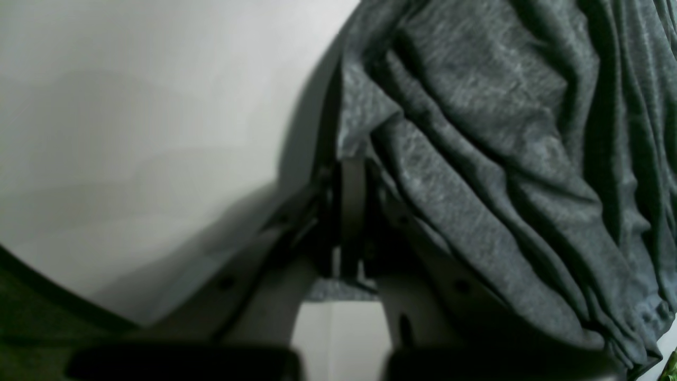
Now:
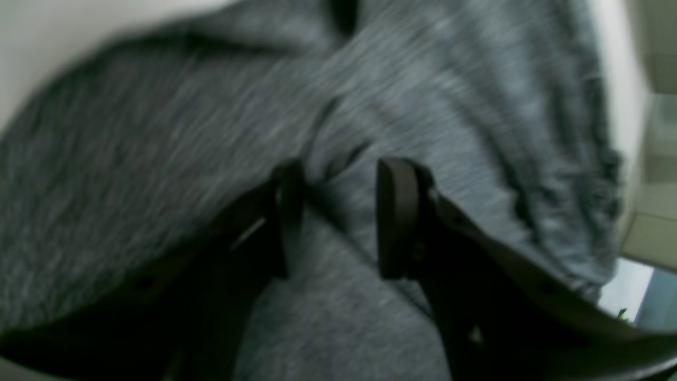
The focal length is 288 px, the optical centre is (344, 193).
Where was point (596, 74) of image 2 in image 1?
out of view
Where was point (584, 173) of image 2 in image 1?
out of view
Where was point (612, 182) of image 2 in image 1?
out of view
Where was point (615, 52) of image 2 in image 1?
out of view
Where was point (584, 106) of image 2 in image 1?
out of view
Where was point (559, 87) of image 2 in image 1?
out of view
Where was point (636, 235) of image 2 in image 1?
out of view
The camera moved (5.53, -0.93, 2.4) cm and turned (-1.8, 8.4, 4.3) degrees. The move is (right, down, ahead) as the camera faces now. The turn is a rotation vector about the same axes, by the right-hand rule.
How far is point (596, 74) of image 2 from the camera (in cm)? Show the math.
Same point in image 1: out of view, so can't triangulate
Depth ≈ 31.4 cm
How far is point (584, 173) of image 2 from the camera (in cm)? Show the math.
Same point in image 1: out of view, so can't triangulate
Depth ≈ 33.9 cm
